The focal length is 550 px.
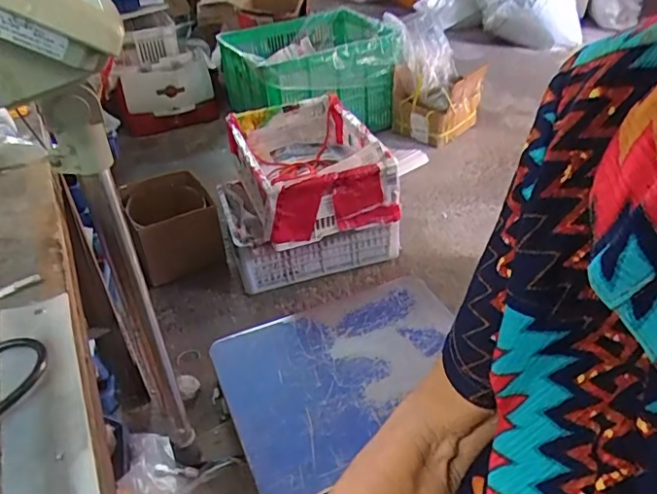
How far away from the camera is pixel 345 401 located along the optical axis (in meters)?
1.034

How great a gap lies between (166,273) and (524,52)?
6.247ft

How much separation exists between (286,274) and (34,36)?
1.051 m

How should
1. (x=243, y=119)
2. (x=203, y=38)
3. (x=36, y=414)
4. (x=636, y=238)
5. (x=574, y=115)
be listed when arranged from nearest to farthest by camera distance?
(x=636, y=238) → (x=574, y=115) → (x=36, y=414) → (x=243, y=119) → (x=203, y=38)

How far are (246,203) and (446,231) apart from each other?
604 millimetres

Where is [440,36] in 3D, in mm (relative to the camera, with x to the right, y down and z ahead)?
(414, -776, 2021)

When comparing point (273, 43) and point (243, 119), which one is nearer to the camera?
point (243, 119)

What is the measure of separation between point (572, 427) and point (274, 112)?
1395 mm

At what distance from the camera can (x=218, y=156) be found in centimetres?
225.0

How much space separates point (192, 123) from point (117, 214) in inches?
69.39

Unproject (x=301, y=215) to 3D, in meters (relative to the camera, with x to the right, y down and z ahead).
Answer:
(-0.062, -0.073, 1.276)

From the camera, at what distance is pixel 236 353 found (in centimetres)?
114.7

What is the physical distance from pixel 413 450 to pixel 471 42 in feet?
8.621

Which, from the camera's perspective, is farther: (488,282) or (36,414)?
(36,414)

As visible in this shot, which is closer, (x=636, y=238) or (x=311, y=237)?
(x=636, y=238)

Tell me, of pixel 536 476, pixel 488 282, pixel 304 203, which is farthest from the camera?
pixel 304 203

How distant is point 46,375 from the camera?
1.301 ft

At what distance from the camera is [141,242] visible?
1.485 m

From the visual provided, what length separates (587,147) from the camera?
0.232 metres

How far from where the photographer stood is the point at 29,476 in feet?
1.132

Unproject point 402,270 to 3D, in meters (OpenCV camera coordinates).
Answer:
(0.205, 0.066, 1.514)

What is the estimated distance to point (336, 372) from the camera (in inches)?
42.68

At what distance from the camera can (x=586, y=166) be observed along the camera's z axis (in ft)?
0.765
